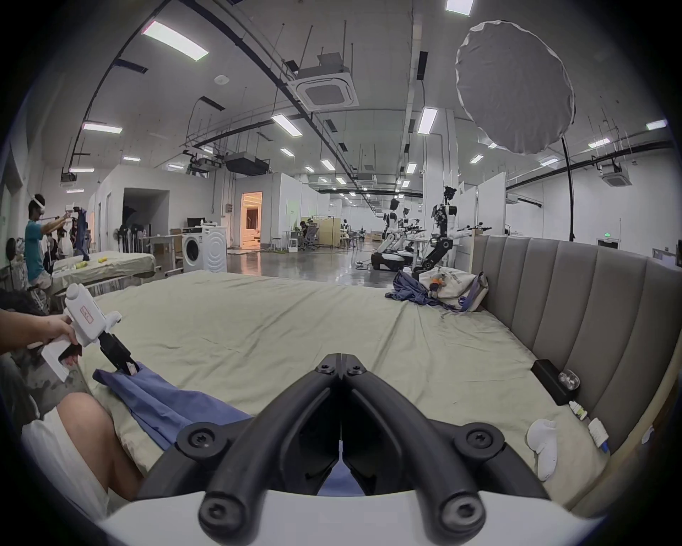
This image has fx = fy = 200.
What's the front-to-back distance from pixel [248, 300] to pixel [200, 245], relative to the camera, in m?
Answer: 1.78 m
What distance is pixel [464, 282] from the camera at, in m?
Answer: 0.83 m
how far away is pixel [380, 322] from the camera in this shot
Report lengths in m.
Answer: 0.69 m
Checking: how far is pixel [372, 116] from my camera right now, in m?
Answer: 5.44 m
Pixel [464, 282] from pixel [372, 116], distance, in m?
Answer: 7.08 m
Tell me if pixel [412, 137] is nearer to the camera than 10 m.
Answer: Yes
